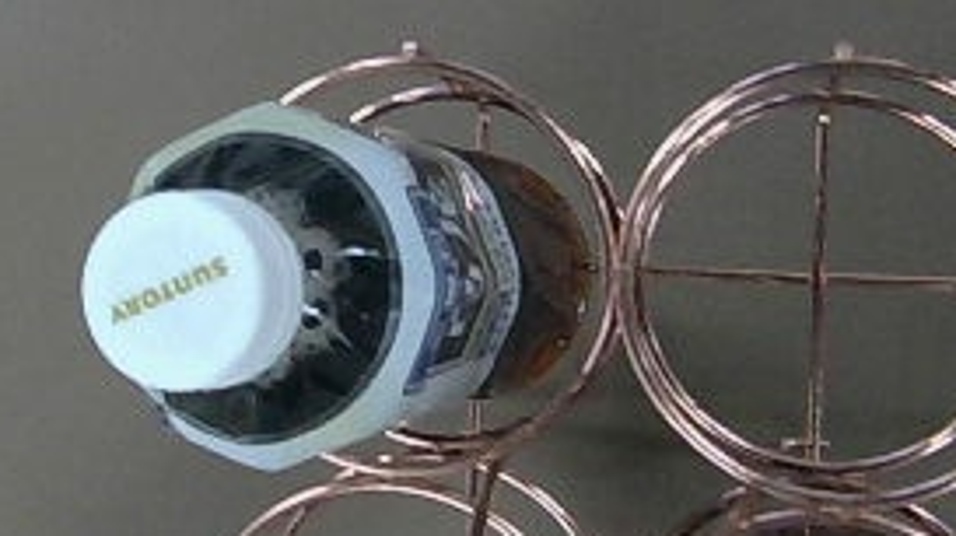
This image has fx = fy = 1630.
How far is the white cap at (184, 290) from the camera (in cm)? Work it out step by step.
Actual span ~ 4.2 cm
Endpoints: (82, 290), (302, 290)
Span in pixels = 302 - 82 = 220 px
Distance = focal length * actual span / span in pixels = 1630 * 4.2 / 220 = 31.1 cm
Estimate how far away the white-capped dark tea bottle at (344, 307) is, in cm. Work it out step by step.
Actual span ~ 7.2 cm
Endpoints: (274, 107), (388, 430)
Span in pixels = sqrt((388 - 274)**2 + (430 - 107)**2) = 343 px
Distance = focal length * actual span / span in pixels = 1630 * 7.2 / 343 = 34.2 cm
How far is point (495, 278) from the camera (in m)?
0.384
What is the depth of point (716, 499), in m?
0.501
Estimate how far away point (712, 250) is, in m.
0.505
